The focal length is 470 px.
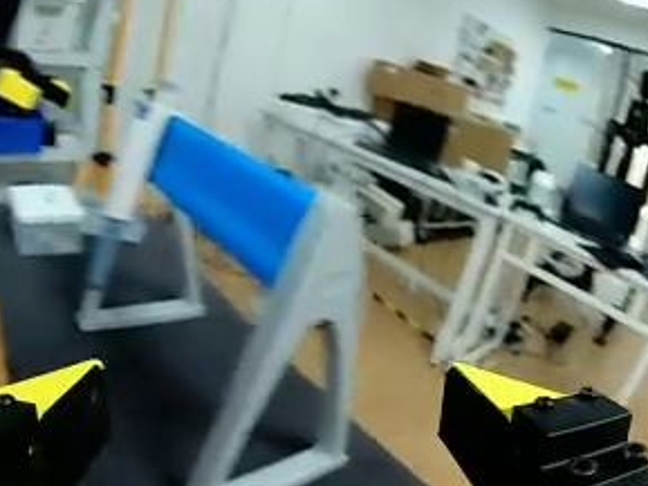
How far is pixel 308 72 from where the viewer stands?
120.56 inches

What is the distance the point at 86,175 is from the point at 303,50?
5.788 ft

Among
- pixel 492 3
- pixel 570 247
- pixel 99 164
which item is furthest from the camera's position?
pixel 492 3

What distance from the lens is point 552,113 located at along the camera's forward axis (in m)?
5.227

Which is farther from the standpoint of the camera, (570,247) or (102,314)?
(570,247)

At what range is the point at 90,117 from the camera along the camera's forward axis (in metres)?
2.066

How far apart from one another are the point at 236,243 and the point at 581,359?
8.439 ft

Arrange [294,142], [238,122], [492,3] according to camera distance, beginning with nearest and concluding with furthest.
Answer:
[238,122] < [294,142] < [492,3]

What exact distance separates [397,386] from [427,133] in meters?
1.165

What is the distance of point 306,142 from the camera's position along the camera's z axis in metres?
3.173

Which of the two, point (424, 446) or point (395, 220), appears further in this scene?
point (395, 220)

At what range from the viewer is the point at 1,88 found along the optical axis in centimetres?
34.7

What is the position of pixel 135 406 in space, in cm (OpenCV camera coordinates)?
(-18.3, 16.7, 42.6)

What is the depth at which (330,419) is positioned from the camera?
0.394m

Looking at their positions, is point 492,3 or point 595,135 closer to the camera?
point 492,3

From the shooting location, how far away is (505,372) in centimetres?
206.4

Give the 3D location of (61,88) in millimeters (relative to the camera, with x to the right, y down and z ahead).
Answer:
(-290, -169, 447)

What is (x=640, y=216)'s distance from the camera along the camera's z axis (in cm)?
166.7

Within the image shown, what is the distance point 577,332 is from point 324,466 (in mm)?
2723

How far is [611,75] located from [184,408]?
19.340ft

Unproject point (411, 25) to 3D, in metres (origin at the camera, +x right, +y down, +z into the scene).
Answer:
(0.738, -1.736, 3.500)

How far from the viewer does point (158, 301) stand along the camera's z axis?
60.9 centimetres

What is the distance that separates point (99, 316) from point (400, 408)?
1.408 m
